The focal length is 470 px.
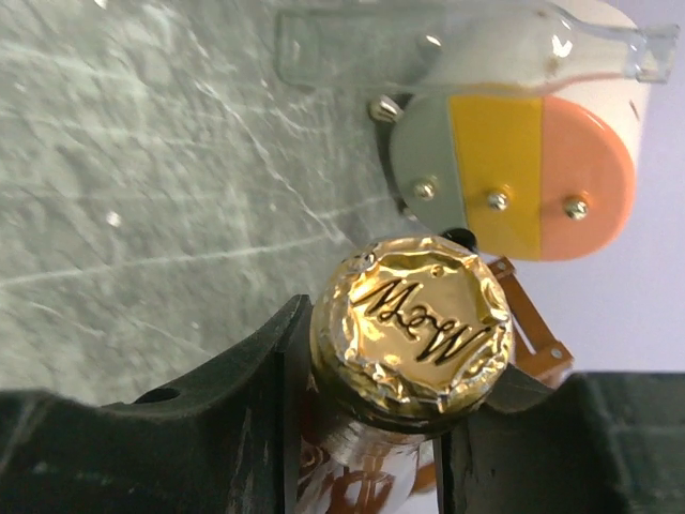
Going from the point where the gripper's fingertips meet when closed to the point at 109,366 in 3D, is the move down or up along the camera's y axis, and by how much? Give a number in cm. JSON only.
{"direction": "down", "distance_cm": 4.7}

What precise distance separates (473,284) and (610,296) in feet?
2.151

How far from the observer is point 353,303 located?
0.268 feet

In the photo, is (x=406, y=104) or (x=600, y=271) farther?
(x=600, y=271)

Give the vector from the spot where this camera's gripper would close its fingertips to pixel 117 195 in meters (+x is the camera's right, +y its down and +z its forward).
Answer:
(-0.135, -0.052, 0.123)

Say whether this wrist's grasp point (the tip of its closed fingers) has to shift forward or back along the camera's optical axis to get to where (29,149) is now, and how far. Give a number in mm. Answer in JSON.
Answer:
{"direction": "forward", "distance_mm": 83}

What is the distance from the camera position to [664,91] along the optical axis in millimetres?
488

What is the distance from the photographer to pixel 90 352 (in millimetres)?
277

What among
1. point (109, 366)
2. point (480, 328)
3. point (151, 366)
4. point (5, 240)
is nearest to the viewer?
point (480, 328)

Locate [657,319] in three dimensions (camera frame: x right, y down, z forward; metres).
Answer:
(0.444, 0.089, 0.608)

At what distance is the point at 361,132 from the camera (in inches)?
18.42

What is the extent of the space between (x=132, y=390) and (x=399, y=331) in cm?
27.5

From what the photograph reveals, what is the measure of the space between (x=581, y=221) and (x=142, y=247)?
0.375m

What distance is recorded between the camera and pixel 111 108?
0.259m

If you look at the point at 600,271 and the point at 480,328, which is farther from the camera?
the point at 600,271

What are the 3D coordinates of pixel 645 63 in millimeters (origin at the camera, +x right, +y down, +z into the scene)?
(167, -107, 237)

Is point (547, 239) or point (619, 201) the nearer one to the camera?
point (619, 201)

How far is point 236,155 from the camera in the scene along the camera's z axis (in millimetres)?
337

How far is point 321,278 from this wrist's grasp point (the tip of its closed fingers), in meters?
0.313

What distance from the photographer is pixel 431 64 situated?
17.98 inches

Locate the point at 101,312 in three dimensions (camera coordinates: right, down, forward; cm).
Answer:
(-13.5, 3.1, 27.8)

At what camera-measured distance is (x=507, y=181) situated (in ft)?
1.407

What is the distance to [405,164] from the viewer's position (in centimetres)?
47.8

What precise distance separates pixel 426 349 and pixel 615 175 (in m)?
0.373

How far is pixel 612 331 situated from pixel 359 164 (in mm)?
472

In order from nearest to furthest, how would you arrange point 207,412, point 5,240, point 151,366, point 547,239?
point 207,412, point 5,240, point 151,366, point 547,239
